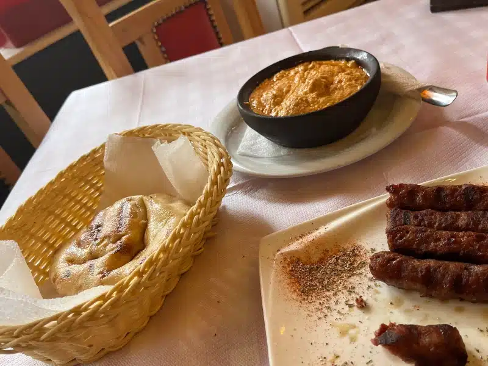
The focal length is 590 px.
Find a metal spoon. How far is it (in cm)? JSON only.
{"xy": [437, 95], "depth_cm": 67.6}
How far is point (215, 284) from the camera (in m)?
0.568
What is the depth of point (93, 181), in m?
0.693
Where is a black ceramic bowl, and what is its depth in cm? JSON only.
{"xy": [318, 119], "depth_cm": 61.9}
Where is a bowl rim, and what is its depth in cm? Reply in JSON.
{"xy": [313, 113], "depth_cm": 61.2}
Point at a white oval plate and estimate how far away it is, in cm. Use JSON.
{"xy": [325, 155], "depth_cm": 64.6}
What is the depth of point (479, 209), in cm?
52.9
